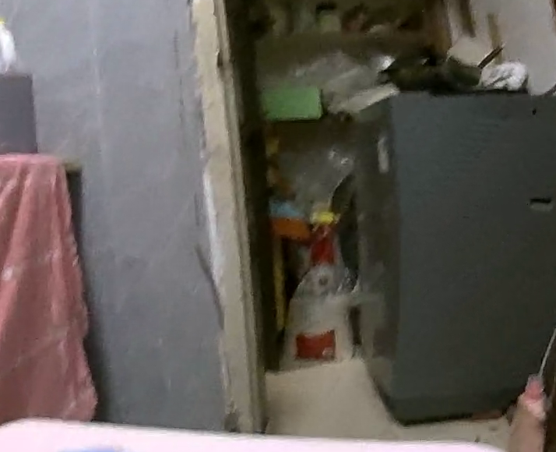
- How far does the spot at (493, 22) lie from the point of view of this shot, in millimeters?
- 1501 millimeters
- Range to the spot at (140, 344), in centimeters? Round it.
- 77 centimeters
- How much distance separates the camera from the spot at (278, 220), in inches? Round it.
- 64 inches
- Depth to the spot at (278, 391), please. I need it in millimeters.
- 1451 millimeters
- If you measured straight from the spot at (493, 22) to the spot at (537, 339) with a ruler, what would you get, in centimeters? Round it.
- 109 centimeters
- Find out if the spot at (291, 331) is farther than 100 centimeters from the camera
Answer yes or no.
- yes
